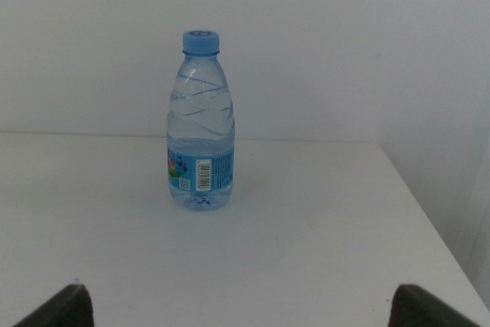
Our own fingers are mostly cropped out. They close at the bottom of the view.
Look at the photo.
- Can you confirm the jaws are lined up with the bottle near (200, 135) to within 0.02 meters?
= No.
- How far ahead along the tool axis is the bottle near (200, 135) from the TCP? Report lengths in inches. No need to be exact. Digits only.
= 13
